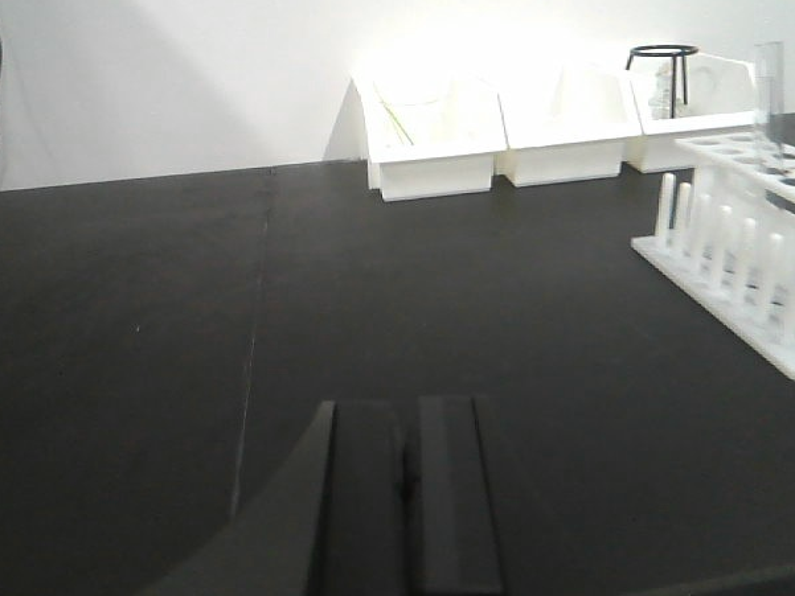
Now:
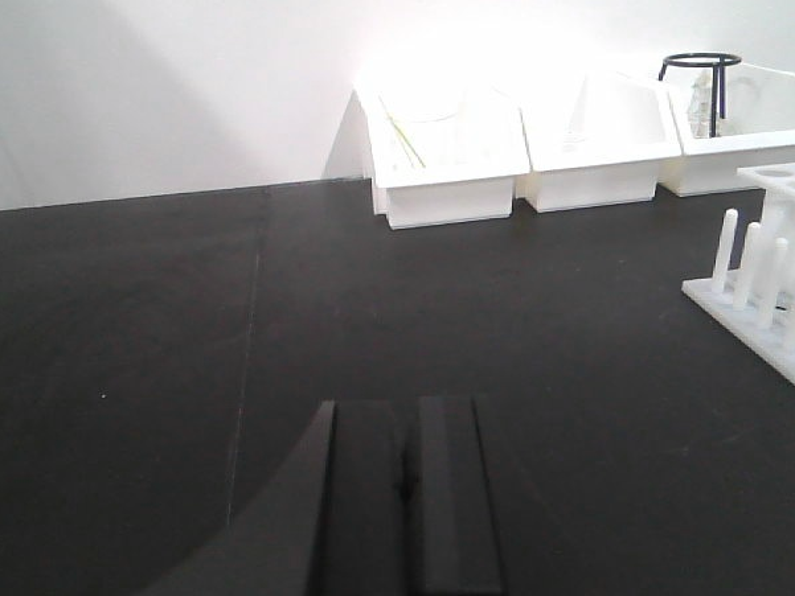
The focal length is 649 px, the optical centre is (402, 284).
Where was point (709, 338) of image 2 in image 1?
[649, 283]
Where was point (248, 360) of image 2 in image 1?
[260, 303]
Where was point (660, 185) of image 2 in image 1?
[625, 163]
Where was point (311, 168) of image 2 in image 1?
[313, 149]
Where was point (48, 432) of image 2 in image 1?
[97, 356]
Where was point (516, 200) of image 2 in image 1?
[497, 176]
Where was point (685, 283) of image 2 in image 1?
[634, 240]
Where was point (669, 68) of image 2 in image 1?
[635, 58]
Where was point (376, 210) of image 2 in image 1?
[370, 186]
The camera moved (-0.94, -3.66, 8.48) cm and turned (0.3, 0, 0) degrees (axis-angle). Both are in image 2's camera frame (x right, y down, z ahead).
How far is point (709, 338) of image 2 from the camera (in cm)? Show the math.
Match in image 1: (649, 283)
Lens distortion: small
With the camera's turn undone = (649, 283) rotated by (-0.3, 0, 0) degrees = (649, 286)
Disparity in x = 649 - 709 = -60 px
Pixels from centre = 649 - 402 = 247 px
Depth = (focal length × move right - pixels from centre × move ahead) / disparity = (649 × (-0.94) - 247 × 8.48) / (-60) = (-610.06 - 2094.56) / (-60) = -2704.62 / (-60) = 45.1 cm
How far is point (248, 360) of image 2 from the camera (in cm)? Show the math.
Match in image 1: (260, 303)
Lens distortion: small
With the camera's turn undone = (260, 303) rotated by (-0.3, 0, 0) degrees = (260, 306)
Disparity in y = 306 - 360 = -54 px
Pixels from centre = 306 - 284 = 22 px
Depth = (focal length × move down - pixels from centre × move ahead) / disparity = (649 × (-3.66) - 22 × 8.48) / (-54) = (-2375.34 - 186.56) / (-54) = -2561.9 / (-54) = 47.4 cm
